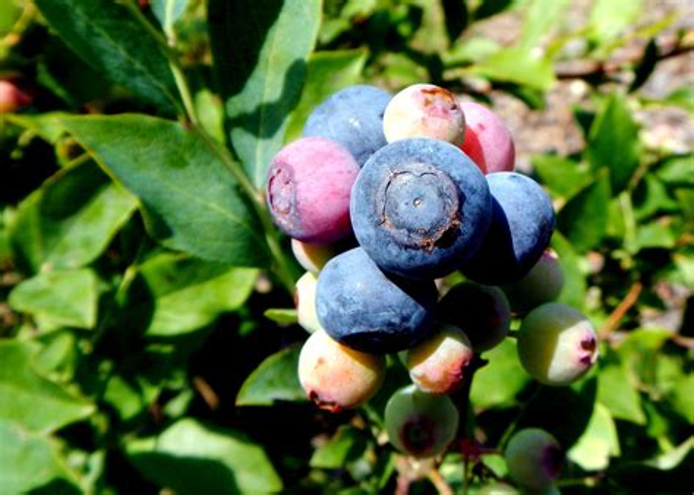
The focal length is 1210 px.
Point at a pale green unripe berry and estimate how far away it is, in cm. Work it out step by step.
Location: (338, 374)
Edge pixels: (299, 356), (378, 388)
Apparent span = sqrt((378 - 299)^2 + (388 - 356)^2) = 85 px
Real span ≈ 1.0 cm
Depth = focal length * real span / apparent span = 1210 * 1.0 / 85 = 14.2 cm
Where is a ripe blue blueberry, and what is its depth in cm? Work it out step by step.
Location: (420, 208)
Edge pixels: (388, 145), (451, 270)
Apparent span = sqrt((451 - 388)^2 + (270 - 145)^2) = 140 px
Real span ≈ 1.5 cm
Depth = focal length * real span / apparent span = 1210 * 1.5 / 140 = 13.0 cm
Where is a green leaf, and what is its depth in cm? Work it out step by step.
Location: (176, 186)
Edge pixels: (72, 117), (265, 262)
Apparent span = sqrt((265 - 72)^2 + (262 - 117)^2) = 241 px
Real span ≈ 3.2 cm
Depth = focal length * real span / apparent span = 1210 * 3.2 / 241 = 16.1 cm
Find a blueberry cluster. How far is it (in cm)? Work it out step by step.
Location: (407, 248)
Edge pixels: (355, 87), (454, 432)
Apparent span = sqrt((454 - 355)^2 + (432 - 87)^2) = 359 px
Real span ≈ 4.2 cm
Depth = focal length * real span / apparent span = 1210 * 4.2 / 359 = 14.2 cm
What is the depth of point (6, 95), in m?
0.207
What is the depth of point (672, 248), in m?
0.236
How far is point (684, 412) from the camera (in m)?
0.209
